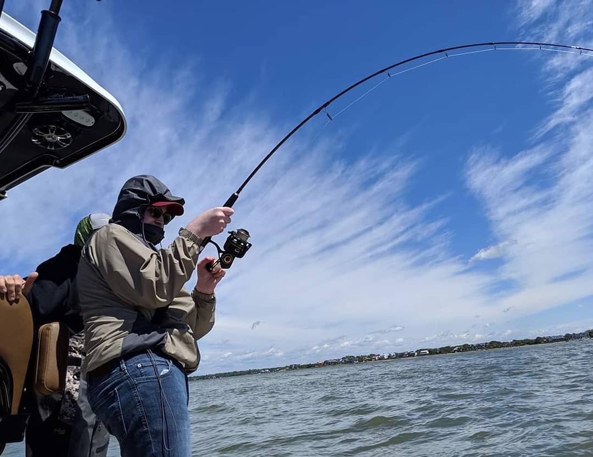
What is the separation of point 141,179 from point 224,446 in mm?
7245

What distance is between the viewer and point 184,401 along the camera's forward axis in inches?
67.5

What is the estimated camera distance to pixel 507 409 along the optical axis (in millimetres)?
8203

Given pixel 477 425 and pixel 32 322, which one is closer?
pixel 32 322

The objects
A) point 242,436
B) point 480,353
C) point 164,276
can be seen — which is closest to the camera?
point 164,276

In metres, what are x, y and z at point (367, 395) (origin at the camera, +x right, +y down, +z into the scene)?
(2.29, 5.39, 14.11)

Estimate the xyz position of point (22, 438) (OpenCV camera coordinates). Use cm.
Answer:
(-121, 93, 194)

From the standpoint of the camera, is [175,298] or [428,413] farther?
[428,413]

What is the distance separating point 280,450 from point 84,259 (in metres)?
6.05

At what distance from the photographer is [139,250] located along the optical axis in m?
1.71

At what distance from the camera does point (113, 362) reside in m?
1.64

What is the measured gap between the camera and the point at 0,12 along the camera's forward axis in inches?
63.6

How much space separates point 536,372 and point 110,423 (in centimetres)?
1809

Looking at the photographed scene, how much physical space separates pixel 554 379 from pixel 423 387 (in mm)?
4165

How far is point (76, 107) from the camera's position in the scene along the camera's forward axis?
6.55ft

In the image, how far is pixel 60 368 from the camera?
81.4 inches

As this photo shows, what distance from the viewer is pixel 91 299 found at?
5.75 ft

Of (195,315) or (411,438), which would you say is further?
(411,438)

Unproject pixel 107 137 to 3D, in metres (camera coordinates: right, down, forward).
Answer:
(-1.03, -0.50, 2.40)

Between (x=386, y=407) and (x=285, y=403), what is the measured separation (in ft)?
19.4

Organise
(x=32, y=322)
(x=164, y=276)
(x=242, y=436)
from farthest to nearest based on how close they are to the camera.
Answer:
(x=242, y=436)
(x=32, y=322)
(x=164, y=276)

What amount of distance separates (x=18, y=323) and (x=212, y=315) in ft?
2.94

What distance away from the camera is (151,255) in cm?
173
